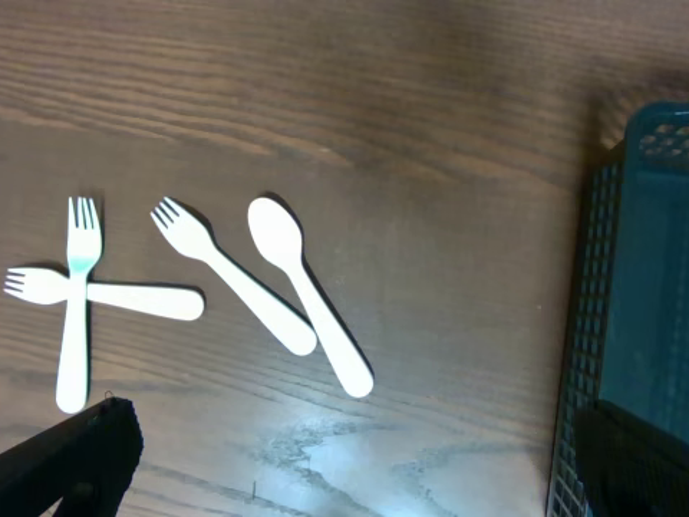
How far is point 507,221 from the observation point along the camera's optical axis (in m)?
0.34

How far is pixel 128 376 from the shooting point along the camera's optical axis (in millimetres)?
352

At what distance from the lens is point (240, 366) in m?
0.35

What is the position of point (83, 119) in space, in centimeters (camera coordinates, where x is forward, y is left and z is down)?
(36.8, 20.6, -10.9)

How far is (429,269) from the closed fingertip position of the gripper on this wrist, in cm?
25.6

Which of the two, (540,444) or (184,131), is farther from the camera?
(184,131)

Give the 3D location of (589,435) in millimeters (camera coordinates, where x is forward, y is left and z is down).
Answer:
(87, -46, 33)

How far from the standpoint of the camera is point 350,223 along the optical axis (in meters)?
0.35

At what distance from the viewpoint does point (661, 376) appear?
32.3 cm

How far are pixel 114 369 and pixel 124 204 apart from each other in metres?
0.13

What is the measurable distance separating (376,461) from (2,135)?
38.6 cm

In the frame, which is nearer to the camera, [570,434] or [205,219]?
[570,434]

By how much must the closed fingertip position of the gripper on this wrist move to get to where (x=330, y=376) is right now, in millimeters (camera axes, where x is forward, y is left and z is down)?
(247, 10, 53)

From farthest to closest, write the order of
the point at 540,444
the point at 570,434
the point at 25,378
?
1. the point at 25,378
2. the point at 540,444
3. the point at 570,434

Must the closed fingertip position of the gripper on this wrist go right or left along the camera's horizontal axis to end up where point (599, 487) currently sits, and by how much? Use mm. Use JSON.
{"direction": "right", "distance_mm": 46}

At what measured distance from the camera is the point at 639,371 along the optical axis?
324 millimetres

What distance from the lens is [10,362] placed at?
1.180ft

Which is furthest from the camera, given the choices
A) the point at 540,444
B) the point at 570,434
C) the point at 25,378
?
the point at 25,378

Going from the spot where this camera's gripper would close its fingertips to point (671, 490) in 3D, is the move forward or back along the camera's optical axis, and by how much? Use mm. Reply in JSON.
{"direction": "back", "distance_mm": 31}

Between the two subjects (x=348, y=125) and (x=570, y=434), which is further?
(x=348, y=125)

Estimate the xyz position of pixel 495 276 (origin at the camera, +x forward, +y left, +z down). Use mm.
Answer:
(338, -110, 13)

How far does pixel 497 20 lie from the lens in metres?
0.35

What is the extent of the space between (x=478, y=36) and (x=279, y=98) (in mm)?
158

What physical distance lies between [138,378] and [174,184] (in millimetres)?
150

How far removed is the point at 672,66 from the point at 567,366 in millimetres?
234

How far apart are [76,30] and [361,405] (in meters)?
0.37

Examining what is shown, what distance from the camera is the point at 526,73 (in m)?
0.34
